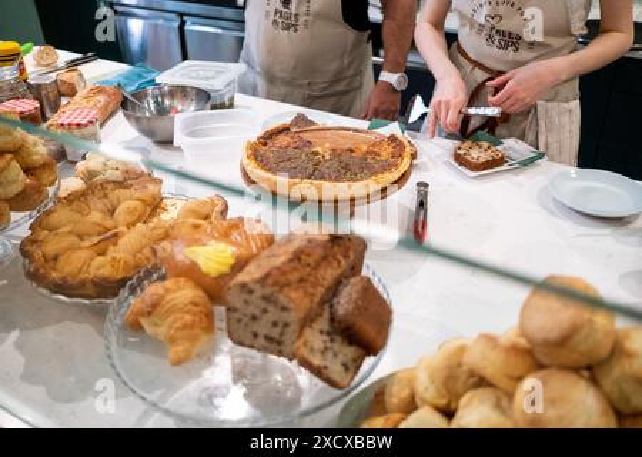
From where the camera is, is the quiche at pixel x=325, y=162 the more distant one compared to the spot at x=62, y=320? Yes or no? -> Yes.
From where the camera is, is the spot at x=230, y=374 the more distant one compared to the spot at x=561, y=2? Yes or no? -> No.
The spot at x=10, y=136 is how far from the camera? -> 112.6 centimeters.
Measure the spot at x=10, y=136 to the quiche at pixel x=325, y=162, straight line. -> 43.8 centimeters.
